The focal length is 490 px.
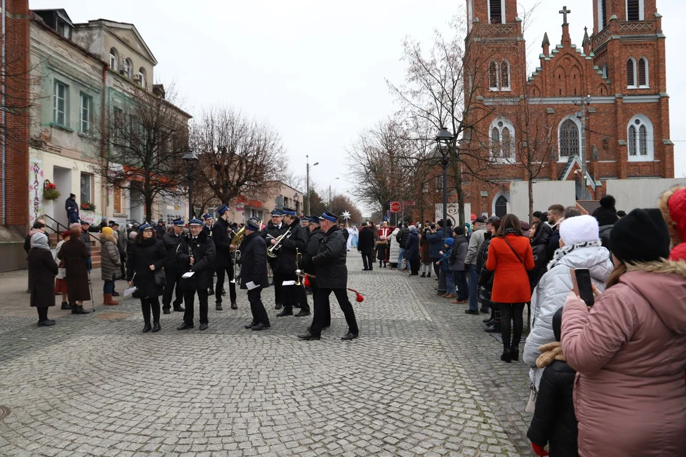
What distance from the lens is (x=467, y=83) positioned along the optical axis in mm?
20312

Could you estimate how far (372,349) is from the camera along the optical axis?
6977 millimetres

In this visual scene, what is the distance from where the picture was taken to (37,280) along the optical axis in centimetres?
892

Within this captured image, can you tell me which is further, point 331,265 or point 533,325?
point 331,265

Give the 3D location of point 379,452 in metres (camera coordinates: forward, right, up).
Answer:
(3.80, 0.28, -1.74)

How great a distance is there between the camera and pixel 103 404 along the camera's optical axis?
484 cm

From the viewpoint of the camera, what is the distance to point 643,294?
6.66 feet

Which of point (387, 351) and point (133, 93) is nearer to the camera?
point (387, 351)

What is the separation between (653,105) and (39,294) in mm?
54741

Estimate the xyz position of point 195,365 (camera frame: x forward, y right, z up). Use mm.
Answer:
(6188, -1865, -1729)

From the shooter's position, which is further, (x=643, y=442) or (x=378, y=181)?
(x=378, y=181)

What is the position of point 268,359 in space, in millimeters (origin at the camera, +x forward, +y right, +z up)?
(6418, -978, -1719)

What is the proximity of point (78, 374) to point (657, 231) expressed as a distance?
6173mm

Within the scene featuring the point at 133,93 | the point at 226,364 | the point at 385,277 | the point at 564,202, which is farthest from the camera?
the point at 133,93

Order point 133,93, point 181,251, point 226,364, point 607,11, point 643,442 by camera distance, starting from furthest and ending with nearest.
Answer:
point 607,11 > point 133,93 > point 181,251 > point 226,364 > point 643,442

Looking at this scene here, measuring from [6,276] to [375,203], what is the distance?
108 ft

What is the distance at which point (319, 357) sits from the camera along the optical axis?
653 centimetres

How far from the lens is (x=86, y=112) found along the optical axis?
24234 millimetres

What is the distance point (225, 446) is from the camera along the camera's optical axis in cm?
387

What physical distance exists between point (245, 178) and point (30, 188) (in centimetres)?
1032

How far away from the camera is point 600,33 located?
52.0 m

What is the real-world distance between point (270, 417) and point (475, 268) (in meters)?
6.35

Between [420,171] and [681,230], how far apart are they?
19.1m
